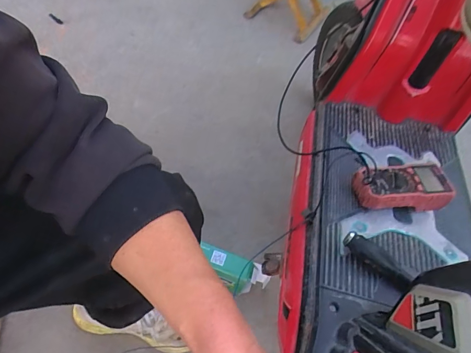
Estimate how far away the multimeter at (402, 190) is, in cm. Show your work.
Opposite edges: (352, 192), (451, 185)
Actual size ≈ 15.8 cm
Size in pixels = √((451 - 352)² + (192 - 185)²) = 99 px
Focal length ≈ 370 px
Distance = focal length · actual size / size in pixels = 370 · 15.8 / 99 = 59.1 cm
